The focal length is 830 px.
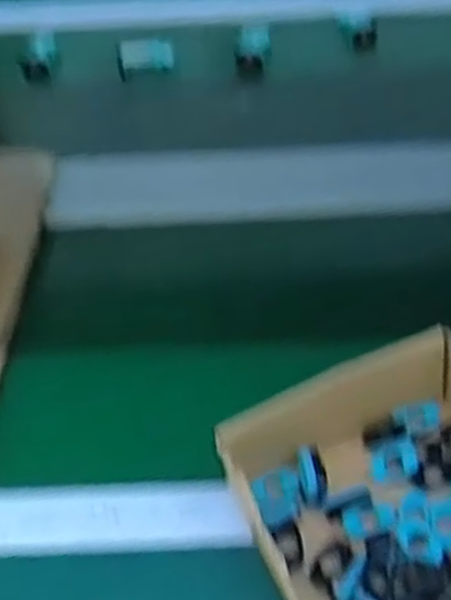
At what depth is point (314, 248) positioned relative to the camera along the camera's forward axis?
711mm

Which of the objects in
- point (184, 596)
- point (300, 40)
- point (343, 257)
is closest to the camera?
point (184, 596)

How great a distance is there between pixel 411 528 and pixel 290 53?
2.190ft

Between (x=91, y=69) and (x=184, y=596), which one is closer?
(x=184, y=596)

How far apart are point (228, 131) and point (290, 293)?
39.4cm

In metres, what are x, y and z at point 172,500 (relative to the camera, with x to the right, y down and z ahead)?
(-0.034, 0.135, 0.569)

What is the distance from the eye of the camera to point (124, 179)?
1.100 metres

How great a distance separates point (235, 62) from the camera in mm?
985

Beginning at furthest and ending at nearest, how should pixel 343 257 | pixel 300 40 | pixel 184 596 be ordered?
pixel 300 40 > pixel 343 257 > pixel 184 596

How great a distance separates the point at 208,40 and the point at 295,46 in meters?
0.104

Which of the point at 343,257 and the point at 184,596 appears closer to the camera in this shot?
the point at 184,596

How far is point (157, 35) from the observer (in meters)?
0.993

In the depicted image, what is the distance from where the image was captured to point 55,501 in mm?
580

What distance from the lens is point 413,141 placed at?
3.289 feet

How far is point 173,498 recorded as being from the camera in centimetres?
56.9

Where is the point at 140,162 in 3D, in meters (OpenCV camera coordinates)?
(-0.106, -0.178, 1.095)

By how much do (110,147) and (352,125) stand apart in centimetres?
30.8

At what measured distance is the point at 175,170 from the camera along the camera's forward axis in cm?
109.3

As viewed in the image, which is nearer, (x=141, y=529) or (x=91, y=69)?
(x=141, y=529)

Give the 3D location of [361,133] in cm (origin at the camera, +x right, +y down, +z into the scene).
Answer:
(17.2, -21.0, 102.4)

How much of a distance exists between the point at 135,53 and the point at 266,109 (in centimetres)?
16.7

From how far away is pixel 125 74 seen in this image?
1019 millimetres

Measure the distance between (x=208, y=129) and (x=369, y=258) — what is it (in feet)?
1.407
